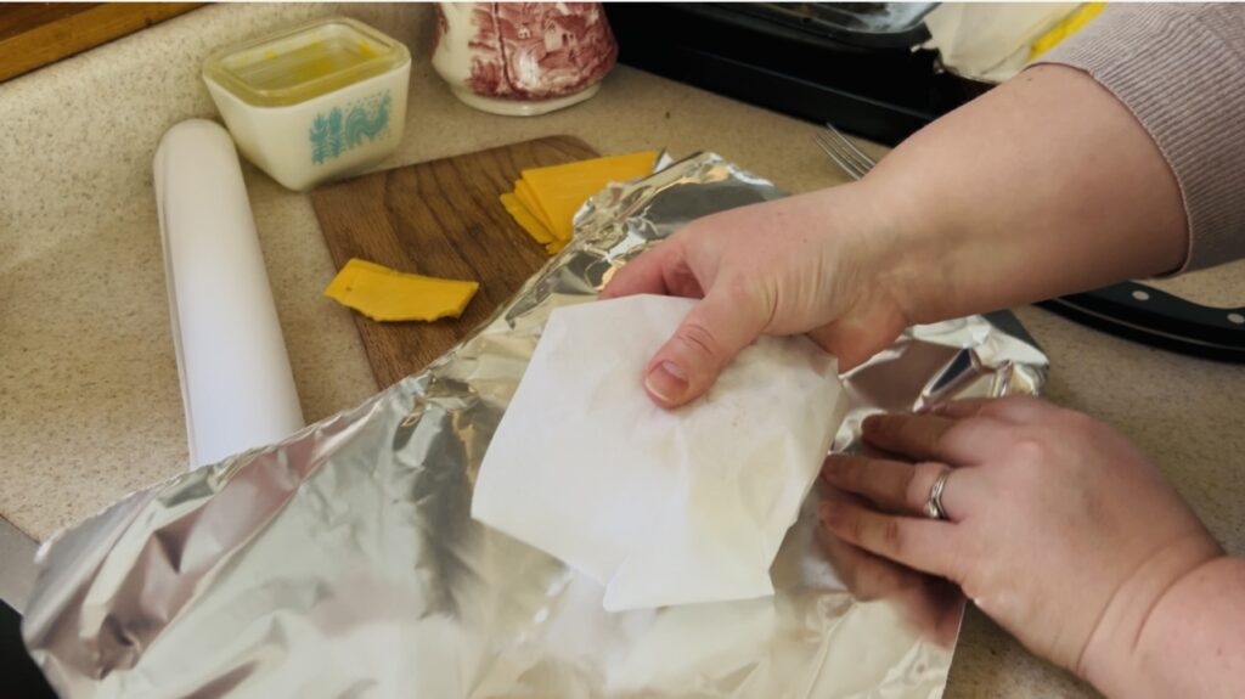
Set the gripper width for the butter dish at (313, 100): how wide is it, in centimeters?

About 10 centimeters.

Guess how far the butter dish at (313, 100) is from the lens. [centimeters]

About 70 centimeters.

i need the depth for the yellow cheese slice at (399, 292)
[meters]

About 0.64 meters.

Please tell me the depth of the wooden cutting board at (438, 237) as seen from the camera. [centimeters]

About 69 centimeters.

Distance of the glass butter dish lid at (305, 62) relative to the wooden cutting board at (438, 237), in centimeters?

About 14 centimeters.

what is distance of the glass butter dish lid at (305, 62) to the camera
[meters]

About 0.74 meters.

